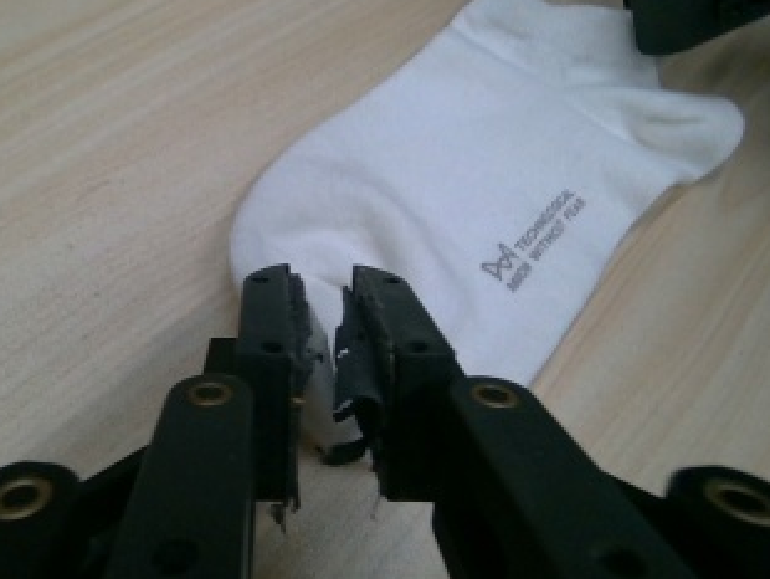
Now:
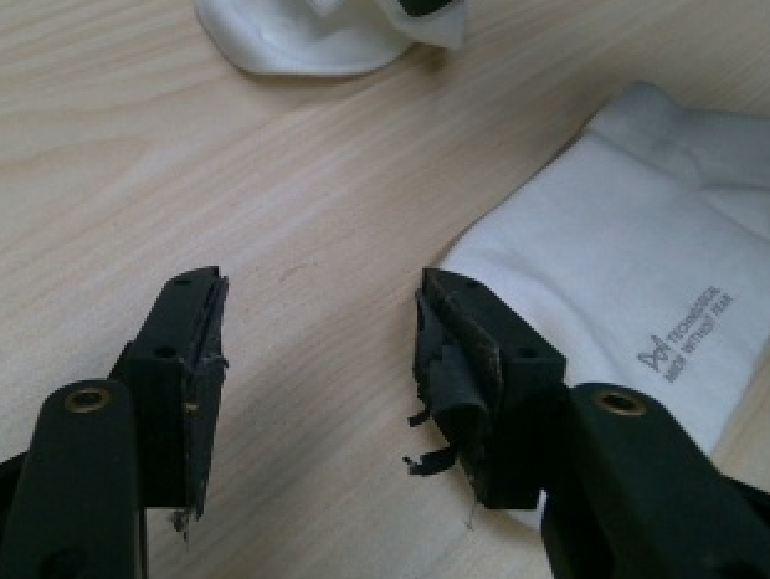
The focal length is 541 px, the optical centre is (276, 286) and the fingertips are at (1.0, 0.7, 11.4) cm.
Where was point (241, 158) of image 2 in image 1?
[44, 64]
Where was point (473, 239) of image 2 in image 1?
[305, 146]
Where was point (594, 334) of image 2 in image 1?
[433, 243]
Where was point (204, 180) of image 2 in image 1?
out of view
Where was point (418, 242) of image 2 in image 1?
[247, 152]
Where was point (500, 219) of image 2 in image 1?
[340, 125]
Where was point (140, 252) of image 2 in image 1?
out of view
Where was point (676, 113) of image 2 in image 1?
[543, 8]
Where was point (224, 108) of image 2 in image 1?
[30, 7]
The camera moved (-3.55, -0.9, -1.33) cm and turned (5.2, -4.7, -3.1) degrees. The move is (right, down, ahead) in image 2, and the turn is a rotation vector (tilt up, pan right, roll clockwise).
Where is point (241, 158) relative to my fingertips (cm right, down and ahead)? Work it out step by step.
In image 1: (44, 64)
Lens distortion: small
Corrected for the turn = (44, 64) rotated by (-5.2, 4.7, 3.1) degrees = (112, 115)
Parallax in x = 112 − 241 = -129 px
Pixels from centre = 112 − 276 = -164 px
Depth = (focal length × move right − pixels from centre × move ahead) / parallax = (541 × (-3.55) − (-164) × (-1.33)) / (-129) = (-1920.55 − 218.12) / (-129) = -2138.67 / (-129) = 16.6 cm
Right of the camera = (x − centre x) × depth / focal length = (241 − 276) × 16.6 / 541 = -1.1 cm
Down from the camera = (y − centre y) × depth / focal length = (158 − 286) × 16.6 / 541 = -3.9 cm
Offset = (right, down, depth) − fingertips = (-1.1, -3.9, 16.6) − (1.0, 0.7, 11.4) = (-2.1, -4.6, 5.2) cm
Would closing now pinch that exact spot? no
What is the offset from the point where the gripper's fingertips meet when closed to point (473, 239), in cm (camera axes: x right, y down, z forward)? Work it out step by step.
In image 1: (305, 146)
Lens distortion: small
Corrected for the turn = (305, 146) rotated by (-5.2, 4.7, 3.1) degrees = (355, 199)
Parallax in x = 355 − 473 = -118 px
Pixels from centre = 355 − 276 = 79 px
Depth = (focal length × move right − pixels from centre × move ahead) / parallax = (541 × (-3.55) − 79 × (-1.33)) / (-118) = (-1920.55 − (-105.07)) / (-118) = -1815.48 / (-118) = 15.4 cm
Right of the camera = (x − centre x) × depth / focal length = (473 − 276) × 15.4 / 541 = 5.6 cm
Down from the camera = (y − centre y) × depth / focal length = (239 − 286) × 15.4 / 541 = -1.3 cm
Offset = (right, down, depth) − fingertips = (5.6, -1.3, 15.4) − (1.0, 0.7, 11.4) = (4.6, -2.0, 4.0) cm
Would closing now pinch that exact spot? no
